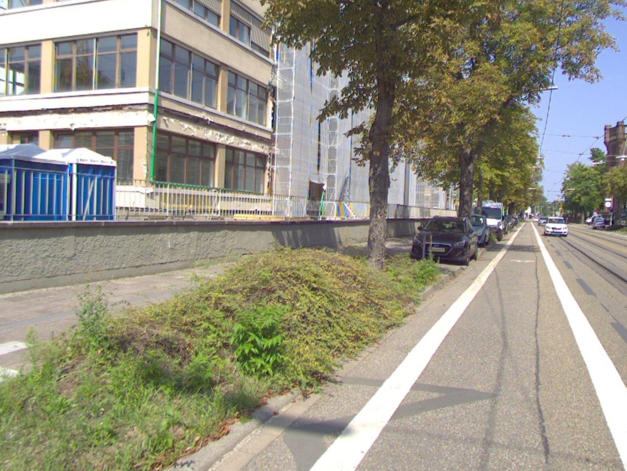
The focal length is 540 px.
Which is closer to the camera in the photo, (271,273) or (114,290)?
(271,273)

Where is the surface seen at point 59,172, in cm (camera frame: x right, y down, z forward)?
(-453, -109, 954)

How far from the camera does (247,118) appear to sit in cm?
3487

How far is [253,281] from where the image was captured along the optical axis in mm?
5779

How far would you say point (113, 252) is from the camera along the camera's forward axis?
928cm

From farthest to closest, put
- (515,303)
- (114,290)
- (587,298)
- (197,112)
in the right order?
(197,112)
(587,298)
(515,303)
(114,290)

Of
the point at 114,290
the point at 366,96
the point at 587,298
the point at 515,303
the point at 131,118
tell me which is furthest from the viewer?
the point at 131,118

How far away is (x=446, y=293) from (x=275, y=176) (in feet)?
87.2

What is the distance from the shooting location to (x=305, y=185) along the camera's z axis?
35.9 m

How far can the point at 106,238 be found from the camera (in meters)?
9.12

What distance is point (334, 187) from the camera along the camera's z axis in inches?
1536

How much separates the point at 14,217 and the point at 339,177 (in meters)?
33.0

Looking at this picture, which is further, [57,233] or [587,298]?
[587,298]

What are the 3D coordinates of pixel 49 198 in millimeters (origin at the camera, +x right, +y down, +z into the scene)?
(-4510, -617, 9149)

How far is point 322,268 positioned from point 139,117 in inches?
748

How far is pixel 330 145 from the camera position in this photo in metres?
39.0

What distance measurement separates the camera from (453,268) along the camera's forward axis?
14032 mm

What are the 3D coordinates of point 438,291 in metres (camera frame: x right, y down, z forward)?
(2.47, 1.04, 10.57)

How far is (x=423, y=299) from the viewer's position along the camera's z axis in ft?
31.2

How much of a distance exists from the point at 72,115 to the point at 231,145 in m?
8.62

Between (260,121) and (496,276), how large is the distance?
23721mm

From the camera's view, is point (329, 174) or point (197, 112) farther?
point (329, 174)

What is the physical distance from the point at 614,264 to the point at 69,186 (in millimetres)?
15334
